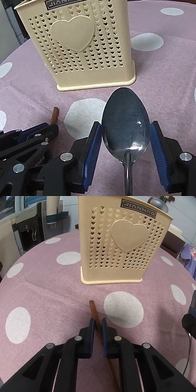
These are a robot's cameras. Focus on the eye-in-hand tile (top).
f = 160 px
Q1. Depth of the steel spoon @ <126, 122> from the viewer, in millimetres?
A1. 117 millimetres.

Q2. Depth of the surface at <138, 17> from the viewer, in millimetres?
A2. 405 millimetres.

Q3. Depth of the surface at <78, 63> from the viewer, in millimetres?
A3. 229 millimetres.

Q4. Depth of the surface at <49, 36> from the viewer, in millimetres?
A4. 197 millimetres.

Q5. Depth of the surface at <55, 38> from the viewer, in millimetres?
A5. 197 millimetres.

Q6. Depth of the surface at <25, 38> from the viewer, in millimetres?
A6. 964 millimetres.

